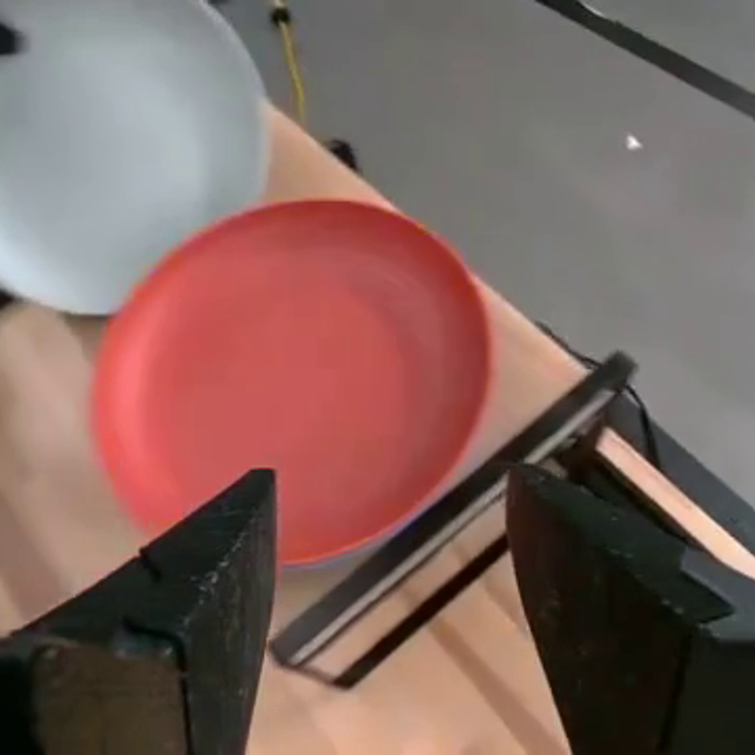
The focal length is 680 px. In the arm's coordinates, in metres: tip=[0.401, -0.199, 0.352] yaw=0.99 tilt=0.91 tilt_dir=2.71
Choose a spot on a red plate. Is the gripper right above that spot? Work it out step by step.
Red plate: at (298, 378)
Going straight down, the gripper lands at: (458, 710)
Error right in the picture ≈ -0.062 m
Error up in the picture ≈ 0.136 m
Picture right, in the arm's axes = (cos(yaw), sin(yaw)) = (cos(0.99), sin(0.99)) = (0.549, 0.836)
Picture up, in the arm's axes = (-sin(yaw), cos(yaw)) = (-0.836, 0.549)
Move = error right × picture right + error up × picture up = -0.062 × (0.549, 0.836) + 0.136 × (-0.836, 0.549) = (-0.148, 0.023) m
Target = tip + move = (0.401, -0.199) + (-0.148, 0.023) = (0.253, -0.176) m
Distance to move = √((-0.148)² + 0.023²) = 0.150 m
Lined up (within 0.02 m)? 0.150 ≥ 0.02, so no
